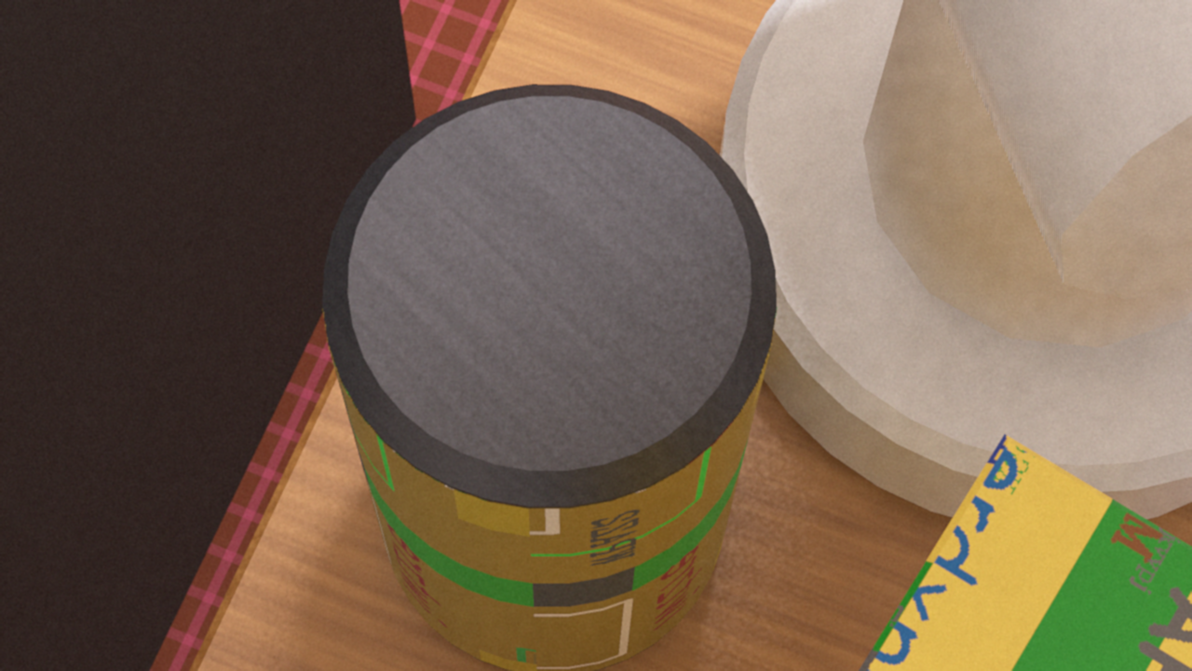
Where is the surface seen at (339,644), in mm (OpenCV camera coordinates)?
(-49, 59, 431)

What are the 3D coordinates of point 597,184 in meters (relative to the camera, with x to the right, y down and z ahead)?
(0.000, -0.022, 0.332)

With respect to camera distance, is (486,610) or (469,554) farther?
(486,610)

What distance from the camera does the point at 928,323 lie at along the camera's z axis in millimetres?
418

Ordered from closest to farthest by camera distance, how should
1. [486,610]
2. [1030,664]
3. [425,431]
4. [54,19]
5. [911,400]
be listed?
[1030,664], [425,431], [486,610], [911,400], [54,19]

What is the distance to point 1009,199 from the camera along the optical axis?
0.372m

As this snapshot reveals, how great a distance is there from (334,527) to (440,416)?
126 millimetres

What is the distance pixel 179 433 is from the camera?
1.120 m

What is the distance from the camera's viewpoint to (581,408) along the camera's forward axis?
32.0 centimetres

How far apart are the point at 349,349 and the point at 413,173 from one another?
2.8cm

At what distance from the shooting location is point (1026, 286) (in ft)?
1.297

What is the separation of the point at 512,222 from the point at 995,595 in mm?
112

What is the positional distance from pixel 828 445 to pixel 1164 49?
178 mm

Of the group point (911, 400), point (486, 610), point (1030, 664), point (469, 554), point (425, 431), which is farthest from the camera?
point (911, 400)

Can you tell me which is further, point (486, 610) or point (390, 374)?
point (486, 610)

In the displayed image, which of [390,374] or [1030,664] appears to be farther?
[390,374]

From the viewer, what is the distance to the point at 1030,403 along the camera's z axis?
0.413 meters

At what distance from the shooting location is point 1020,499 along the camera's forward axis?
9.68 inches

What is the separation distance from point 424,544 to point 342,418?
87 millimetres

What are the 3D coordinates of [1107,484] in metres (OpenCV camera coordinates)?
(0.092, 0.027, 0.411)

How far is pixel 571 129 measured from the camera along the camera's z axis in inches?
13.18

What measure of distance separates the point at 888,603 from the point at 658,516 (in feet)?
0.360

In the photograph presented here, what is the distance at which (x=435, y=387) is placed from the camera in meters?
0.321
